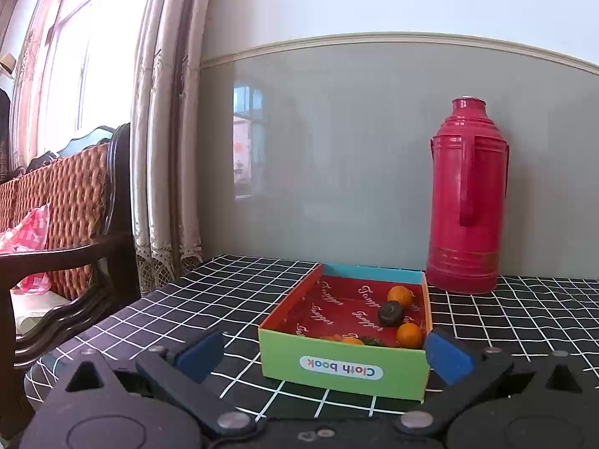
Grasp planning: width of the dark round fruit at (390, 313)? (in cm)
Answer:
3.7 cm
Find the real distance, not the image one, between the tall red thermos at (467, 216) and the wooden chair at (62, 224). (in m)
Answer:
1.163 m
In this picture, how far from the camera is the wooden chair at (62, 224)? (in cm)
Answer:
76.6 cm
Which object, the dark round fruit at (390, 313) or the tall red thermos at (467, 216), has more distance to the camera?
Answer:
the tall red thermos
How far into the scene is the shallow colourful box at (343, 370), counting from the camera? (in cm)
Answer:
27.8 cm
